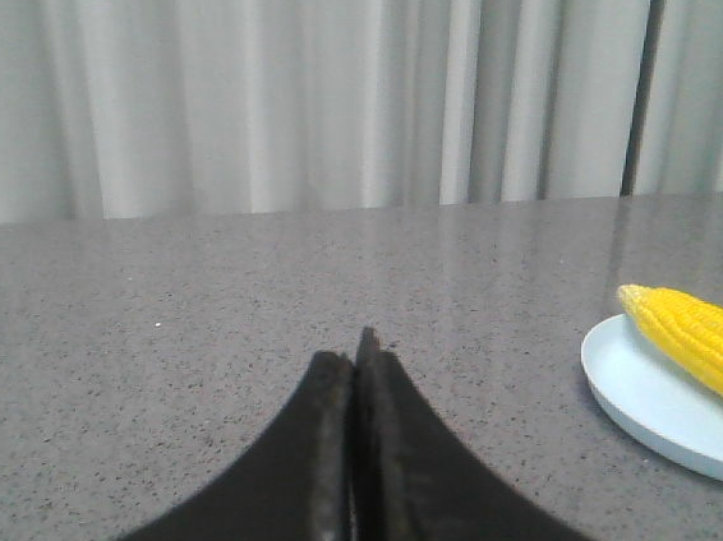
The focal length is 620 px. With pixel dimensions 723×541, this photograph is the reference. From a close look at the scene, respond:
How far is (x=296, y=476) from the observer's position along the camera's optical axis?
0.07 meters

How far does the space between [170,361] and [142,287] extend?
0.14 m

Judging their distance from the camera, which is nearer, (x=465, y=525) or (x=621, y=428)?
(x=465, y=525)

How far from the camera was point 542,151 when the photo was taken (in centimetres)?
81.4

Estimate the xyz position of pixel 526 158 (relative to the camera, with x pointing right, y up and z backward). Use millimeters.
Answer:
(211, 143, -798)

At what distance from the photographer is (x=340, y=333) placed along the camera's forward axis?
19.18 inches

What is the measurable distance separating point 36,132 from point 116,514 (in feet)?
1.78

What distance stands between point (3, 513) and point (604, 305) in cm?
44.7

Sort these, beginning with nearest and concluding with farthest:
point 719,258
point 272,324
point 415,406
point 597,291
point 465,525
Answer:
point 465,525, point 415,406, point 272,324, point 597,291, point 719,258

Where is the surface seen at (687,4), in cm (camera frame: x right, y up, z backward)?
(39.0, 31.8, -74.9)

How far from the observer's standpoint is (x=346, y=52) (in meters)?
0.72

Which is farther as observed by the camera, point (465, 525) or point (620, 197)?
point (620, 197)

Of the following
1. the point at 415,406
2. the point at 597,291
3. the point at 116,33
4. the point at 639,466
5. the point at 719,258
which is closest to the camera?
the point at 415,406

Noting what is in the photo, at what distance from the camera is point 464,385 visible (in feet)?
1.38

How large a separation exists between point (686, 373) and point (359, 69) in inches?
18.94

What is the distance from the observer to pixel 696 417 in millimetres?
385

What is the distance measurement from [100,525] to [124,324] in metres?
0.22

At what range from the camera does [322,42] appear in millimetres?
723

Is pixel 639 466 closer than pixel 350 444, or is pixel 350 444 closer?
pixel 350 444

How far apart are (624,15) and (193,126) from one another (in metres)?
0.53

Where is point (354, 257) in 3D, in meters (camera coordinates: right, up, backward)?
(-0.007, 0.014, -0.633)

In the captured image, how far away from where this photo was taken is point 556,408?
398 mm

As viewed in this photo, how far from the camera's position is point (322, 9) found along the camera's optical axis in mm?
709
